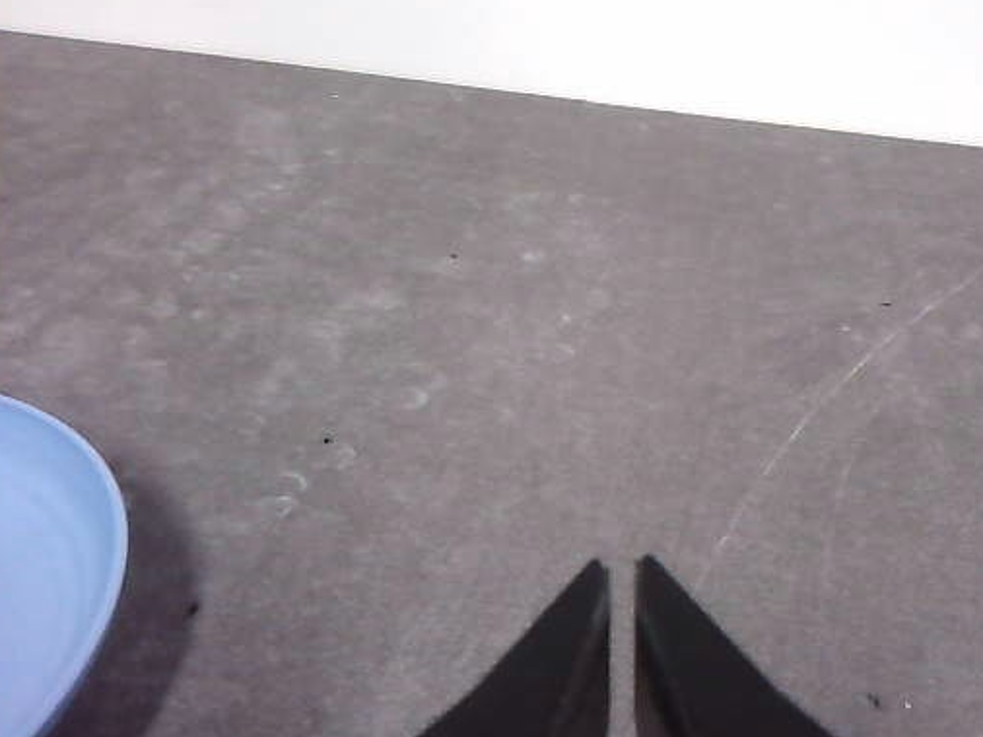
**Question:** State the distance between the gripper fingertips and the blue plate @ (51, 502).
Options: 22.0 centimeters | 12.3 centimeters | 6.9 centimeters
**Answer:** 22.0 centimeters

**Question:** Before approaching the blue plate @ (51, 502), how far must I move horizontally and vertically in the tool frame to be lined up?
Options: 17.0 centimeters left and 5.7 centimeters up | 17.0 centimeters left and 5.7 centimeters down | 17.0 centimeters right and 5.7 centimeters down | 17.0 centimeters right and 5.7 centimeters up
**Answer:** 17.0 centimeters left and 5.7 centimeters down

